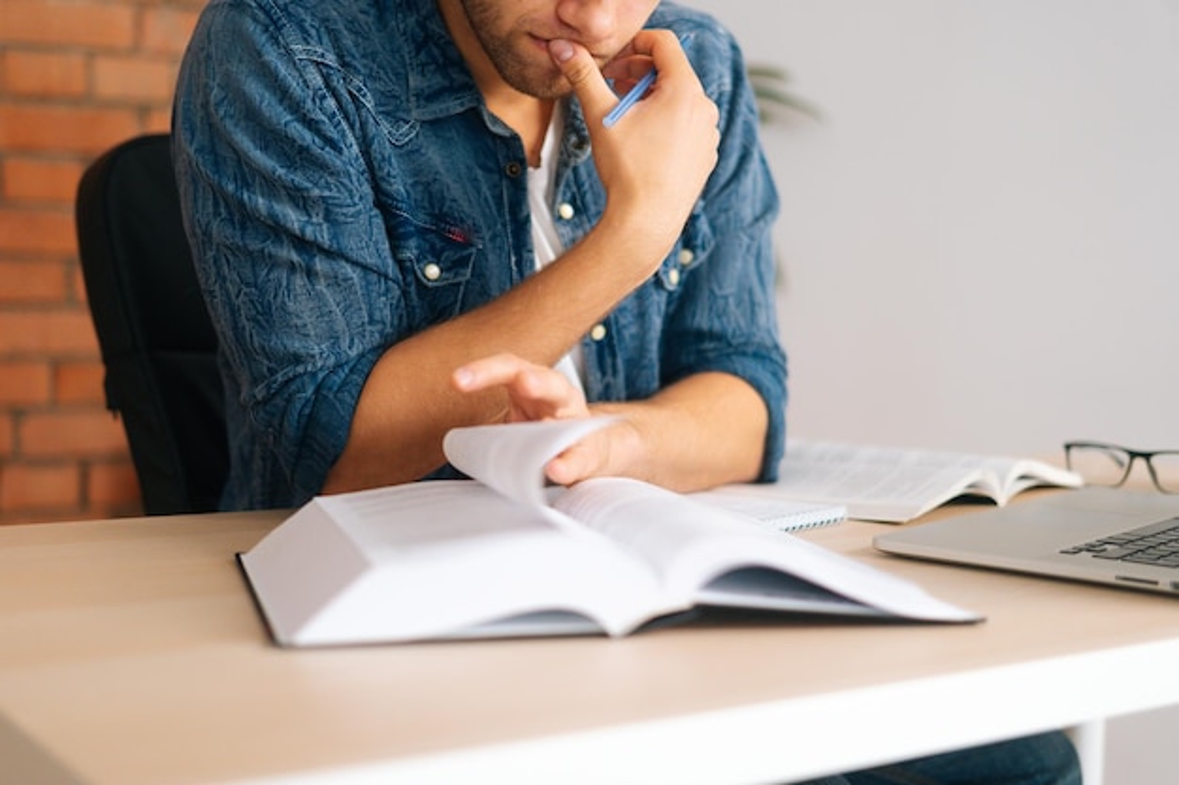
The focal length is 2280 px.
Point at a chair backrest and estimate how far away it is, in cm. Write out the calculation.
Position in the image: (151, 326)
Edges: (117, 145), (189, 511)
Size in the image = √((189 − 117)² + (511 − 145)²) = 373 px
Actual size ≈ 33.5 cm
Depth = focal length × actual size ÷ size in the image = 2280 × 33.5 ÷ 373 = 204.8 cm
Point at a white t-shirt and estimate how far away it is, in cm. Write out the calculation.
Position in the image: (547, 223)
Edges: (554, 106), (581, 388)
Size in the image = √((581 − 554)² + (388 − 106)²) = 283 px
Actual size ≈ 24.8 cm
Depth = focal length × actual size ÷ size in the image = 2280 × 24.8 ÷ 283 = 199.8 cm
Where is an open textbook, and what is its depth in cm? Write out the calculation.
Position in the image: (539, 554)
Edges: (245, 554), (974, 616)
Size in the image = √((974 − 245)² + (616 − 554)²) = 732 px
Actual size ≈ 41.8 cm
Depth = focal length × actual size ÷ size in the image = 2280 × 41.8 ÷ 732 = 130.2 cm
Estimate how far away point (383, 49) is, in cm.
190.0
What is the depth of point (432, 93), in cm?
190.5
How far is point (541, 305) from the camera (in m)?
1.743
